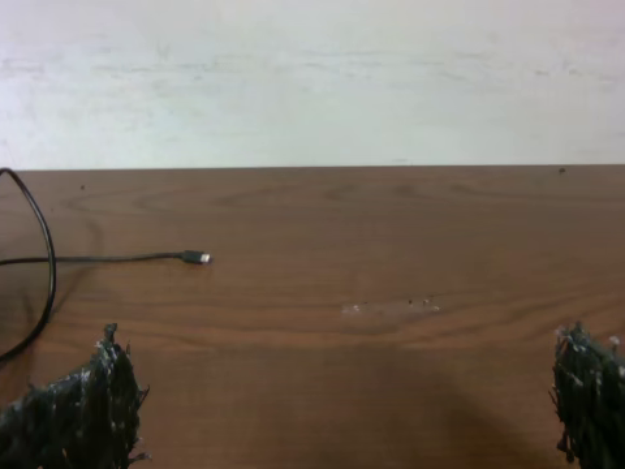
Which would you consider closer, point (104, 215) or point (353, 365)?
point (353, 365)

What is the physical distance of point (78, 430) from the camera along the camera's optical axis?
0.268ft

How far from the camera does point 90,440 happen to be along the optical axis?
0.085 metres

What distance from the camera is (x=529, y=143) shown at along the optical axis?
58.1 centimetres

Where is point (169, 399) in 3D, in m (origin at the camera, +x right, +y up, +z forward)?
(-0.096, -0.111, 0.290)

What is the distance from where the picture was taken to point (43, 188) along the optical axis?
583mm

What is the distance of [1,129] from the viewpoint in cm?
60.0

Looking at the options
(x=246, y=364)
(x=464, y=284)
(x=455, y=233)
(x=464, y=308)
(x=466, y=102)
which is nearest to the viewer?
(x=246, y=364)

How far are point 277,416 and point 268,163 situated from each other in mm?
404

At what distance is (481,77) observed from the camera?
53.3 cm

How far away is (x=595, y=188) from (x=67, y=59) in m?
0.698

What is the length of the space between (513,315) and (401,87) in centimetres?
33.5

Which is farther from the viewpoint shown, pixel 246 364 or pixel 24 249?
pixel 24 249

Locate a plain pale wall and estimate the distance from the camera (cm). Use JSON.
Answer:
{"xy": [340, 78], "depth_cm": 54.2}

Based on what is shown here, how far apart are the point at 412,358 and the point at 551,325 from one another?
4.80 inches

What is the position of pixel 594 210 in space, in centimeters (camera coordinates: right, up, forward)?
(33.4, 2.9, 47.9)

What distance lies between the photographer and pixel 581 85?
53.4cm

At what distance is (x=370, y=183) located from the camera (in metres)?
0.561
